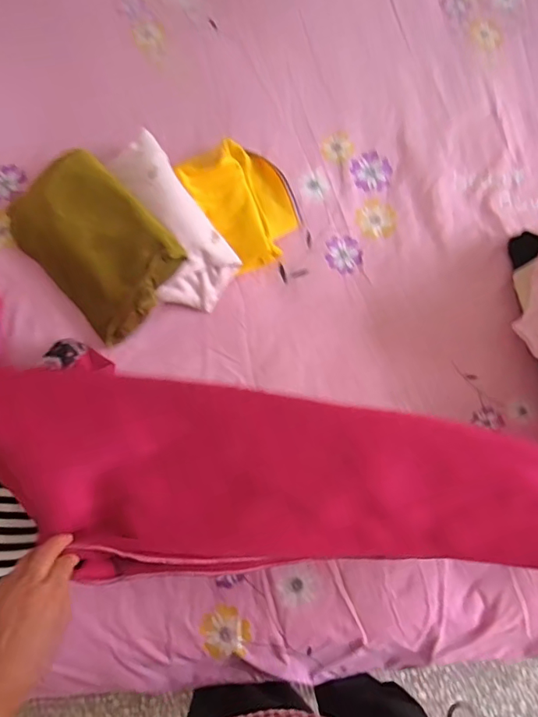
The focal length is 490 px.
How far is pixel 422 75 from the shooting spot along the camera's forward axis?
0.851 metres

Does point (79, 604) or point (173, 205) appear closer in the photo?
point (79, 604)

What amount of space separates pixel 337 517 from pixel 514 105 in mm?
754

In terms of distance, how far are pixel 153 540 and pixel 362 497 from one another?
23.9 centimetres

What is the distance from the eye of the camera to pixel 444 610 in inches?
25.85

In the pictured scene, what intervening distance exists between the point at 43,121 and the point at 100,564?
72.7cm

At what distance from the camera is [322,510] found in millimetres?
557

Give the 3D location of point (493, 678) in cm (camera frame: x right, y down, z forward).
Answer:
(49.8, 71.0, 109.5)

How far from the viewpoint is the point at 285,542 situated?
0.546 m

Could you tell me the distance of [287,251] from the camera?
0.762 meters

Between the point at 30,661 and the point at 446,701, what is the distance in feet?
3.264

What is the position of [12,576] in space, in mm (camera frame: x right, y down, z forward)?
(-254, 216, 489)

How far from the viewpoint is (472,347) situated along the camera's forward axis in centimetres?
74.3

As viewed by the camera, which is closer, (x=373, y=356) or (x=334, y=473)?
(x=334, y=473)

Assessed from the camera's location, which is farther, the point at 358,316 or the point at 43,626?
the point at 358,316

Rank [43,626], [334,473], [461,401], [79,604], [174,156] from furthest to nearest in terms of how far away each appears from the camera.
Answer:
[174,156]
[461,401]
[79,604]
[334,473]
[43,626]

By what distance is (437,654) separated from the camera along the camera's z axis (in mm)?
681

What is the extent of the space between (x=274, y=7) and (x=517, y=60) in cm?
43.6

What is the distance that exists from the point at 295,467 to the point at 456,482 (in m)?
0.184

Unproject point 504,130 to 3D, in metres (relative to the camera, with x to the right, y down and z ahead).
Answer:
(0.396, -0.384, 0.831)

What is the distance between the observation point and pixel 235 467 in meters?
0.551

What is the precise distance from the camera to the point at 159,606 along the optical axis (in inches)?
25.83

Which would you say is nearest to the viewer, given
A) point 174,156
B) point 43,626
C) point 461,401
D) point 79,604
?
point 43,626
